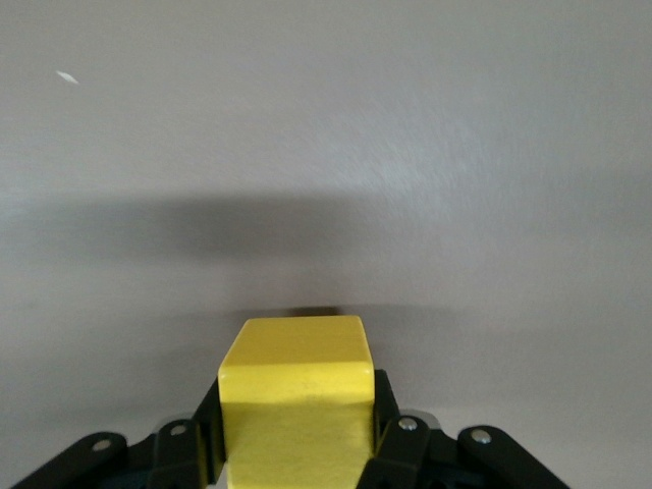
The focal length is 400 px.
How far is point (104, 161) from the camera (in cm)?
18.4
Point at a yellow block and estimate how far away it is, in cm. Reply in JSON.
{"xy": [295, 377], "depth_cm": 12.6}
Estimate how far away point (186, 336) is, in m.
0.194
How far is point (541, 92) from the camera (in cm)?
18.3
